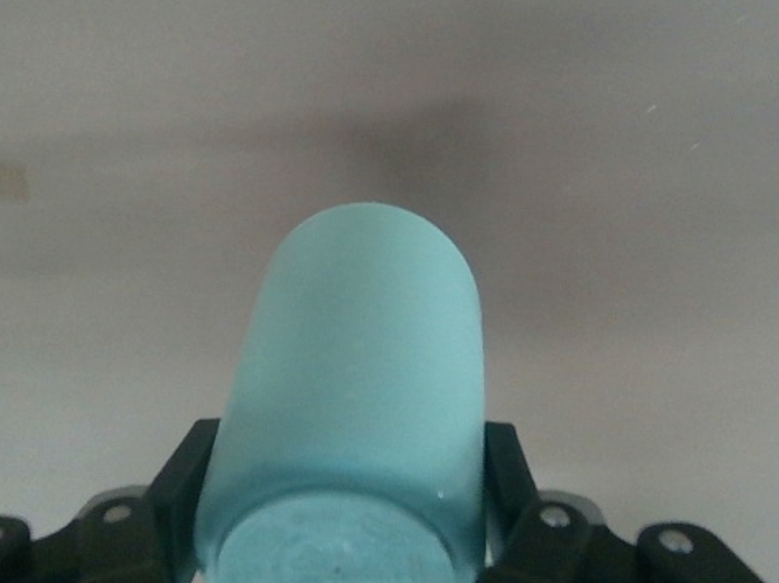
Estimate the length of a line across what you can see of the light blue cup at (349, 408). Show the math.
Actual size: about 6.0 cm
Edge pixels: (226, 408), (483, 408)
Size in pixels = 483 - 226 = 257 px
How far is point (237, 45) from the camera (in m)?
0.309
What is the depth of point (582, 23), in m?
0.295
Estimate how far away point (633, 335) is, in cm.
38.5
